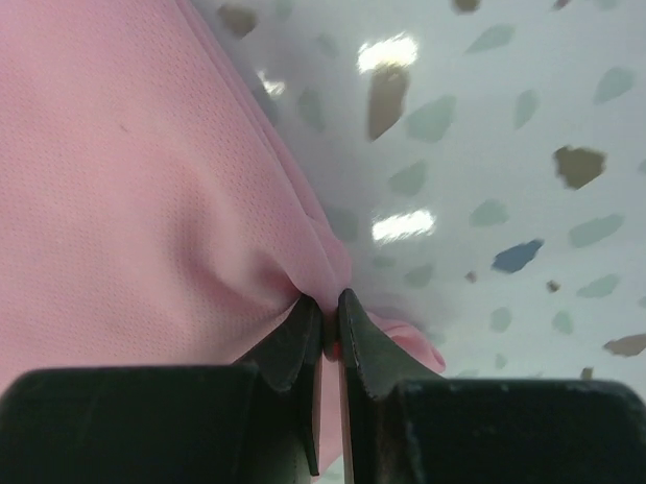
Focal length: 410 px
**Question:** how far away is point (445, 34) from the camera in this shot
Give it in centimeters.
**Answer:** 12.5

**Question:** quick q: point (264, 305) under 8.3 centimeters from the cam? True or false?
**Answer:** false

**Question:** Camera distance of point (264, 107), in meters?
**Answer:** 0.132

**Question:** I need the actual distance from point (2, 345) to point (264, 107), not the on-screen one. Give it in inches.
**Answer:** 5.0

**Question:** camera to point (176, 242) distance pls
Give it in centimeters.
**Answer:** 13.0

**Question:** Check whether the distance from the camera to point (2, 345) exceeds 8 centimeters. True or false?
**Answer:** true

